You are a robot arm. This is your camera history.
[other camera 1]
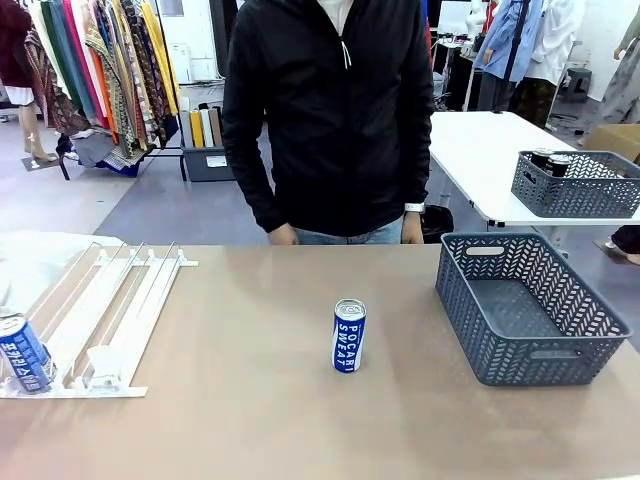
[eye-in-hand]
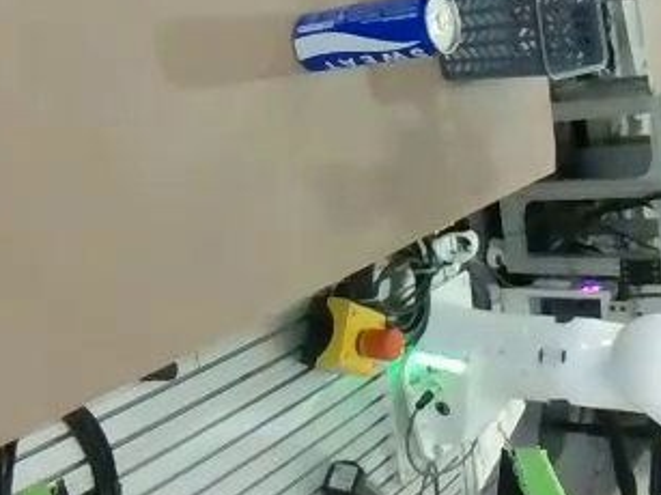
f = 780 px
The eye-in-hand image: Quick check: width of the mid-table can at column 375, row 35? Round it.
Approx. 5 centimetres.

